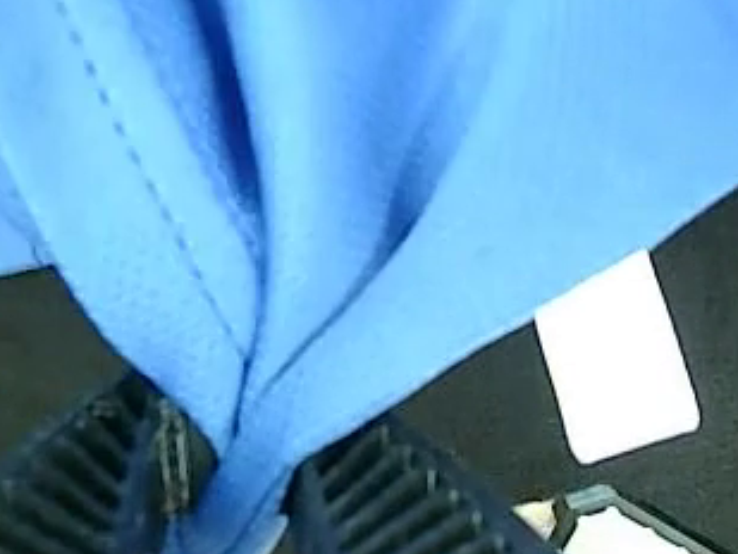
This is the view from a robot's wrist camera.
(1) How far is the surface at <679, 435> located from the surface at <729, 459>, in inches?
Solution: 0.7 inches
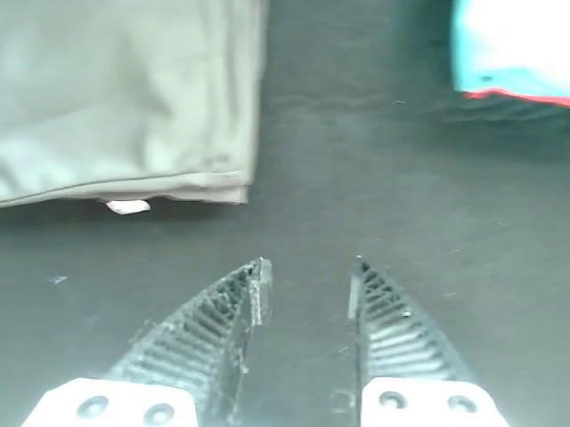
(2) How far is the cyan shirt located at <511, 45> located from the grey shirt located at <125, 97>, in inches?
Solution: 7.5 inches
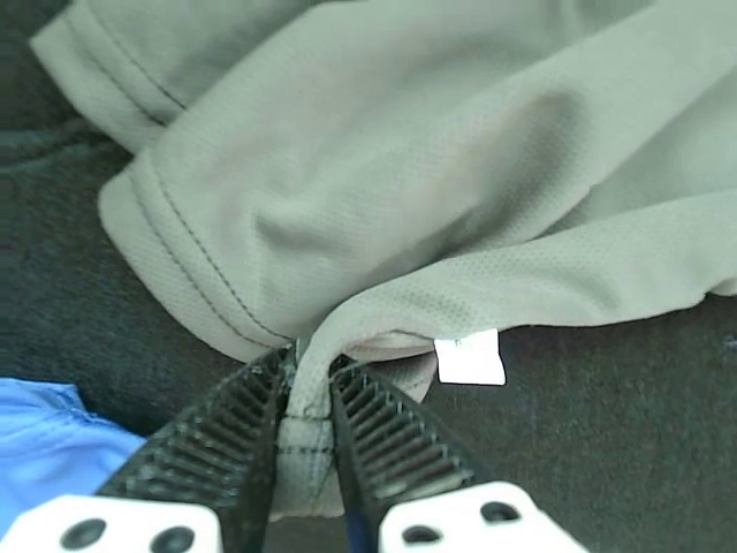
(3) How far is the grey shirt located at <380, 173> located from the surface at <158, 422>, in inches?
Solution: 4.7 inches
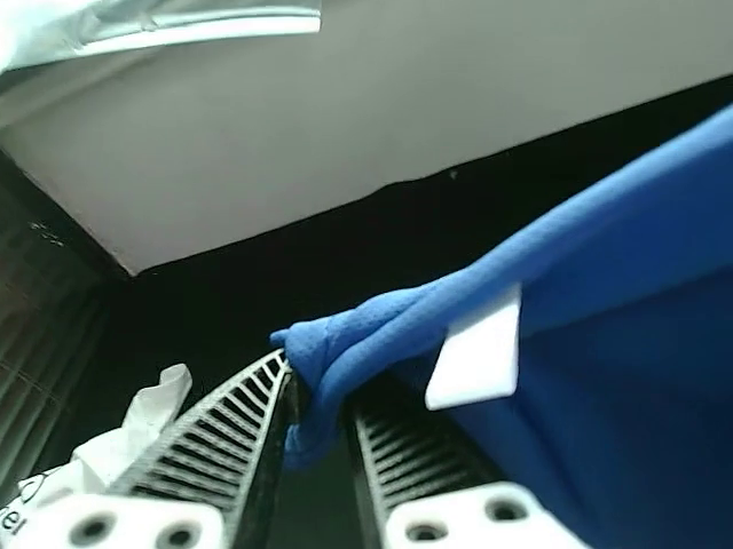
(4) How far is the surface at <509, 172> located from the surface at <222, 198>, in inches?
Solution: 14.8 inches
